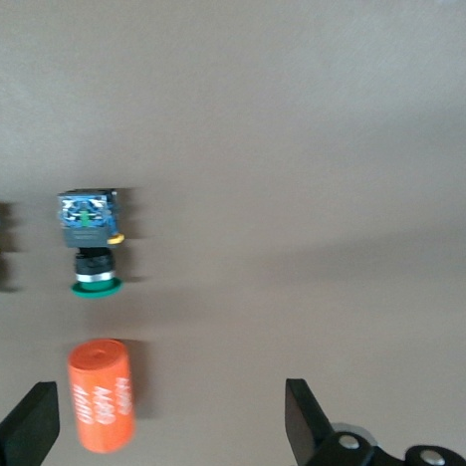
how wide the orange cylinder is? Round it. around 0.04 m
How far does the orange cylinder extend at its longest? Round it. around 0.09 m
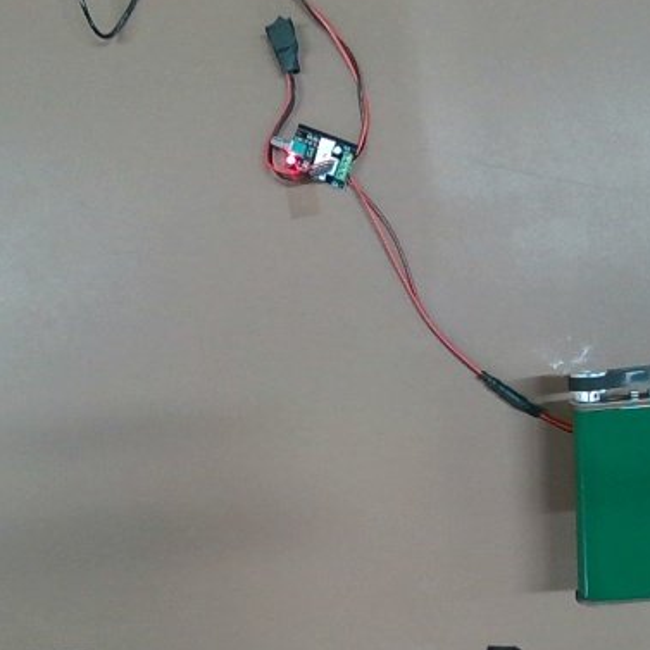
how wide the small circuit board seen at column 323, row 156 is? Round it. around 0.03 m
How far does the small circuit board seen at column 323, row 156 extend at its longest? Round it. around 0.05 m
